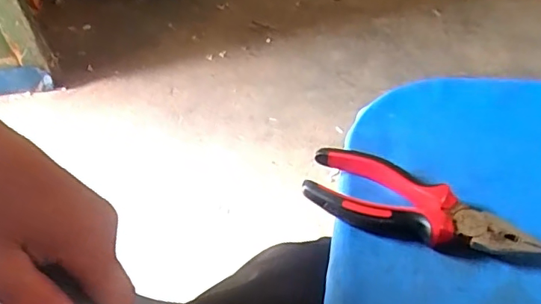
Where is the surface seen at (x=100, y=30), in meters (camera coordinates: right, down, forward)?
(-0.555, -0.396, 1.684)

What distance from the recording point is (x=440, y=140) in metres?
0.400

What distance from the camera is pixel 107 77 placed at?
1444mm

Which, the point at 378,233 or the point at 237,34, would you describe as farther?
the point at 237,34

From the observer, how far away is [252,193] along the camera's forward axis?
1.147m

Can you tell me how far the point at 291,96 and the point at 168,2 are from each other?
2.057 feet

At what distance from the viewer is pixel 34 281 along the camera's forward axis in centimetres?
25.9

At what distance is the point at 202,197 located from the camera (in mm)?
1225

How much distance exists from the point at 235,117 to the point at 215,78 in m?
0.186

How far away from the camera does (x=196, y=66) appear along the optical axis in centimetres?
148.6

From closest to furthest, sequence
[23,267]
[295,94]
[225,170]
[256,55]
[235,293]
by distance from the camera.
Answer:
[23,267] < [235,293] < [225,170] < [295,94] < [256,55]

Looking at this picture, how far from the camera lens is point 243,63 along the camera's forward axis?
58.95 inches

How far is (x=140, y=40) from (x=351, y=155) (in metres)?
1.370

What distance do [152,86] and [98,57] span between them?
0.329 m

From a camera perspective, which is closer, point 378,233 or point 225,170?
point 378,233

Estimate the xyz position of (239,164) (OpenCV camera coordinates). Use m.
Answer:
(-0.072, 0.029, 1.185)

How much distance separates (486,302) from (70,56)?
1.458 meters

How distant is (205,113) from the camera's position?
1.341 metres

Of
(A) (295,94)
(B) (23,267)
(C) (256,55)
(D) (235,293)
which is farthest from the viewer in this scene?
(C) (256,55)

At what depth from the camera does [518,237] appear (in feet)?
1.080

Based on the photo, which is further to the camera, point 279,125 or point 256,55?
point 256,55

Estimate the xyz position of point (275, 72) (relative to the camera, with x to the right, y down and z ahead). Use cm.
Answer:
(1.4, -22.6, 145.8)

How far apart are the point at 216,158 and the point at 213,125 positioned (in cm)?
12.3
